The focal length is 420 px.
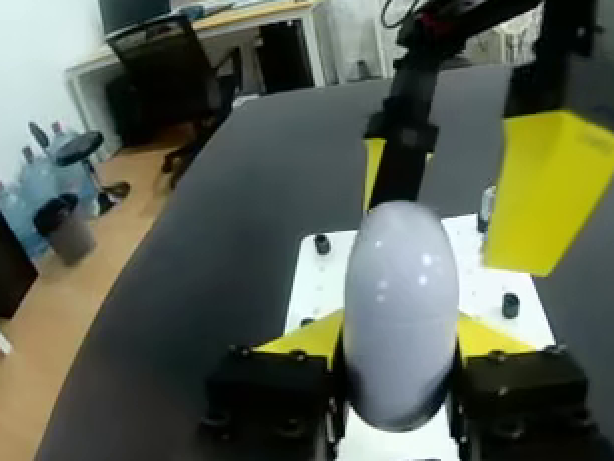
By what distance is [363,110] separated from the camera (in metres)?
0.526

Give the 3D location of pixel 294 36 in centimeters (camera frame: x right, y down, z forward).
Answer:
(-9.8, -101.5, 207.0)

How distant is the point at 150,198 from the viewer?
2.122m

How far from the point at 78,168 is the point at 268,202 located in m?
2.080

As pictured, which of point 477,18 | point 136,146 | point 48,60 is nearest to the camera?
point 477,18

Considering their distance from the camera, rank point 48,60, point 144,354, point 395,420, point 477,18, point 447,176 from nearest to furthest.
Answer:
point 395,420 → point 477,18 → point 144,354 → point 447,176 → point 48,60

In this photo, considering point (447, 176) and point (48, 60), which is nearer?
point (447, 176)

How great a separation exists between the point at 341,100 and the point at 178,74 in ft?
4.622

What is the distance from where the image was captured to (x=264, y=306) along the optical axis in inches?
11.69

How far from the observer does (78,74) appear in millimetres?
2344

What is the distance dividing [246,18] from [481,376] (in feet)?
6.945

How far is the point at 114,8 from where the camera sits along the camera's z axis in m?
2.314

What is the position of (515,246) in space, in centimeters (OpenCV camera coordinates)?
(4.7, 0.5, 8.8)

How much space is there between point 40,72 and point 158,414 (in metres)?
2.561

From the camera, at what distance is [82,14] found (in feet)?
7.479

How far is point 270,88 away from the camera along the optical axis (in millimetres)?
2277

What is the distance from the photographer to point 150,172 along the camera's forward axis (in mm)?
2369

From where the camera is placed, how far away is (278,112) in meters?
0.597

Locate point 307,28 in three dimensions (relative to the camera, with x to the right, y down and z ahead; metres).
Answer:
(-0.024, -1.003, 1.945)

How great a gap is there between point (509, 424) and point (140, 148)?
2958 mm

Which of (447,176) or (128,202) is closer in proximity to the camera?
(447,176)

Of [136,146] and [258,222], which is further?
[136,146]

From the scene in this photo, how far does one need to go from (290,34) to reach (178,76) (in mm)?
689
